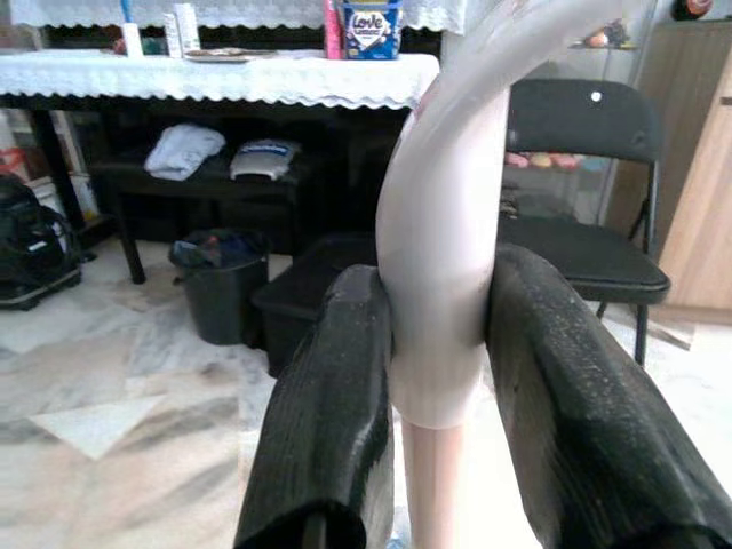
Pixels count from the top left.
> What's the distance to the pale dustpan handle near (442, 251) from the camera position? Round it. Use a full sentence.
Measured from the camera, the pale dustpan handle near (442, 251) is 3 inches away.
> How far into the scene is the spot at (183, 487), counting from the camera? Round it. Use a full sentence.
The scene depth at the spot at (183, 487) is 36 inches.
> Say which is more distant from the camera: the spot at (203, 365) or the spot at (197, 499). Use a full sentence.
Comparing how far the spot at (203, 365) and the spot at (197, 499) are from the camera, the farther is the spot at (203, 365).
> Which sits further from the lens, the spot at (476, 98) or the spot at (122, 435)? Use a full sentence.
Between the spot at (122, 435) and the spot at (476, 98), the more distant from the lens is the spot at (122, 435).
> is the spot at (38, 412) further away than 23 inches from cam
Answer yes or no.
Yes.
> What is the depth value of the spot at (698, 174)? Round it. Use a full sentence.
The camera is separated from the spot at (698, 174) by 48 inches.
